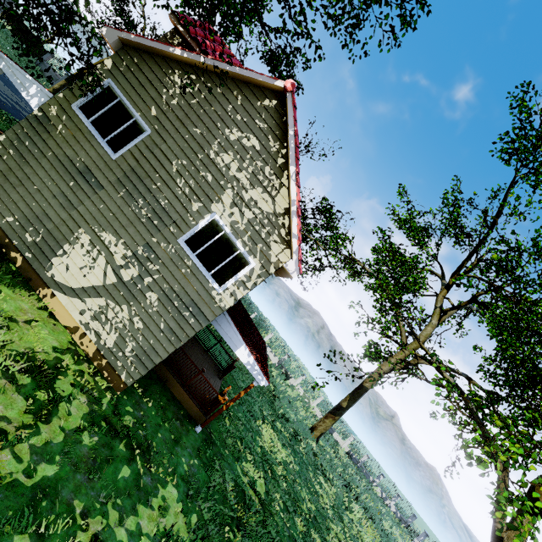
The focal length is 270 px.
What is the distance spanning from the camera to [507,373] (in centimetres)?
1595

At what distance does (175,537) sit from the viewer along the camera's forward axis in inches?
252

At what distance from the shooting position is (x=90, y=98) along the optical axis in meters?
8.00

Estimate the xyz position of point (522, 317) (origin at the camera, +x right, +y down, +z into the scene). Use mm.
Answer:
(18027, 3302, 19391)

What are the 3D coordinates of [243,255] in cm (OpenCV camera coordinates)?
(-83, -47, 812)

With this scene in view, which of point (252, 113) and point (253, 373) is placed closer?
point (252, 113)

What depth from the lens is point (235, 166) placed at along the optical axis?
26.7 feet

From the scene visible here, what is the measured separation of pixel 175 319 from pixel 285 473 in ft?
38.2

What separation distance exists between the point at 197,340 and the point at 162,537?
9.45m

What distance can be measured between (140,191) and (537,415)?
13037 millimetres

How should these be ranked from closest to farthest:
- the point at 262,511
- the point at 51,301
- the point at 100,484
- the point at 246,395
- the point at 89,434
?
the point at 100,484 → the point at 89,434 → the point at 51,301 → the point at 262,511 → the point at 246,395

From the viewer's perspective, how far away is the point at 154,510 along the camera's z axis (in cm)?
641

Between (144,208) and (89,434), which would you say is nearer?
(89,434)

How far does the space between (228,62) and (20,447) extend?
9306 millimetres

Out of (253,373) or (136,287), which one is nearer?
(136,287)

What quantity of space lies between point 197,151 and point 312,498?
18.2 metres

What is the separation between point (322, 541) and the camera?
12672 mm

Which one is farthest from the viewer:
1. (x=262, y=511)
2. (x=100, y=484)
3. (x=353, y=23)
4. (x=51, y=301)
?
(x=262, y=511)

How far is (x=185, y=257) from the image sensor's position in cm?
802

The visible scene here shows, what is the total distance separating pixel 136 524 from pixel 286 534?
292 inches

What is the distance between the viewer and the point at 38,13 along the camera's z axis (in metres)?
5.76

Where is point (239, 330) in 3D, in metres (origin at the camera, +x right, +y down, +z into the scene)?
(-1.20, 2.25, 10.23)

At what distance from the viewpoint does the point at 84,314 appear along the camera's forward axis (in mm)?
7871
